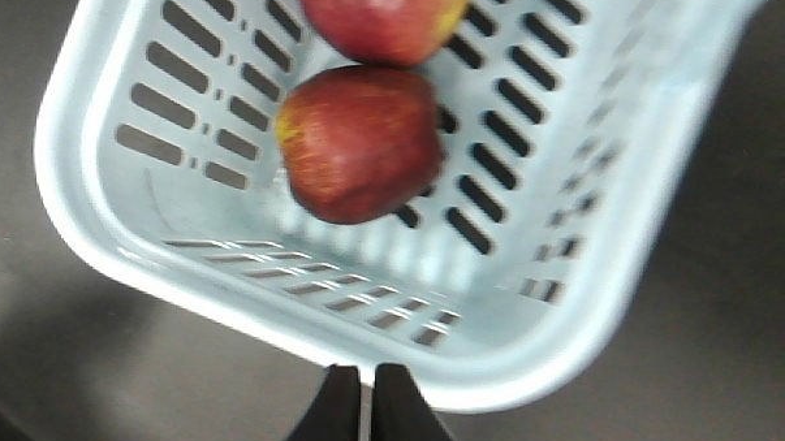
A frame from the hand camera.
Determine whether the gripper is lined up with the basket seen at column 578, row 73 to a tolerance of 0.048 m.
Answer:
no
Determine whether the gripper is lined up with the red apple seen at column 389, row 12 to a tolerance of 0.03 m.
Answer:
no
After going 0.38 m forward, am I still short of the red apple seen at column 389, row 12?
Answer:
no
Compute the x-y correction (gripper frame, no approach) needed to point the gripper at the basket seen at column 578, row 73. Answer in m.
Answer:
0.113 right, 0.036 up
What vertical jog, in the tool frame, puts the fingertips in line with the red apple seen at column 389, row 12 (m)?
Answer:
0.067 up
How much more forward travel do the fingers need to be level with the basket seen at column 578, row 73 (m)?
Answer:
0.244
